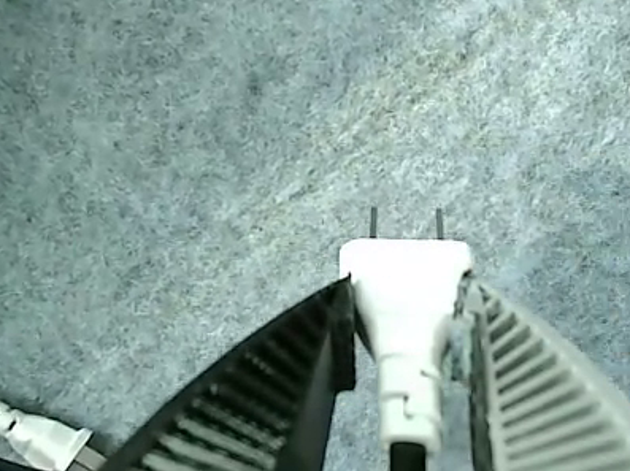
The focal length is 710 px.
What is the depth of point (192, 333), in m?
0.24
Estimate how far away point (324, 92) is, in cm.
20.6
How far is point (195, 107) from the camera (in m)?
0.21
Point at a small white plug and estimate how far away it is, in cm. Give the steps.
Position in the image: (48, 444)
Endpoints: (28, 461), (42, 418)
Apparent size = √((42 - 28)² + (461 - 418)²) = 45 px
Real size ≈ 1.5 cm
Distance from the camera = focal length · real size / apparent size = 710 · 1.5 / 45 = 23.7 cm
